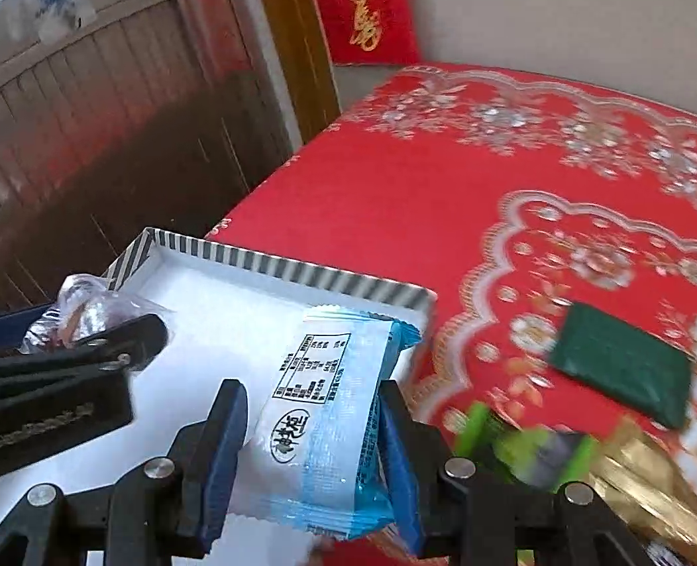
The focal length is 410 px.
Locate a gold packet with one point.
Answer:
(692, 526)

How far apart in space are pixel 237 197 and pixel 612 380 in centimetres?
59.0

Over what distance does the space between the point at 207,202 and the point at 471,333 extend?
483 millimetres

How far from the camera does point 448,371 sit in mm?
213

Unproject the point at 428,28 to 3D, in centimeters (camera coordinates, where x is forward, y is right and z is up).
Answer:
(52.2, 12.9, 38.0)

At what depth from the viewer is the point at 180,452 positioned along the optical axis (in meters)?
0.079

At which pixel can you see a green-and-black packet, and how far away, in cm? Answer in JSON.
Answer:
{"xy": [533, 447], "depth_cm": 14.6}

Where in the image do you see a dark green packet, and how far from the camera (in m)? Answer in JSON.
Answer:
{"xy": [622, 364], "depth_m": 0.184}

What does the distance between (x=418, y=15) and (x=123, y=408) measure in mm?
625

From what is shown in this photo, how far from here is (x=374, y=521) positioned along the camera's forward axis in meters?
0.092

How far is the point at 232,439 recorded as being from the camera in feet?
0.301

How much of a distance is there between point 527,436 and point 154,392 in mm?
210

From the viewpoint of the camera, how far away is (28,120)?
0.316 metres

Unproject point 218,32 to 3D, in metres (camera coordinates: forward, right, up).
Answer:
(0.496, -0.183, 0.371)

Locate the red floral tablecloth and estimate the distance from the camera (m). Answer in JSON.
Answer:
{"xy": [513, 181], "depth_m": 0.318}

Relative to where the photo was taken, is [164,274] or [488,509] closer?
[488,509]

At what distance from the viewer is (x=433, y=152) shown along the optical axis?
0.366 m

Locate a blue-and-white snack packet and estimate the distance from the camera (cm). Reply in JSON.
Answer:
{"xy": [327, 420], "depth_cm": 10.7}

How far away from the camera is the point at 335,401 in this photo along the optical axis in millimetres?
111

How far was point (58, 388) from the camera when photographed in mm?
90

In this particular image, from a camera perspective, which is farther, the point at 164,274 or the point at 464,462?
the point at 164,274

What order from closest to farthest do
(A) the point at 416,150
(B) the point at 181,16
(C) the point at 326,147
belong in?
(A) the point at 416,150, (C) the point at 326,147, (B) the point at 181,16
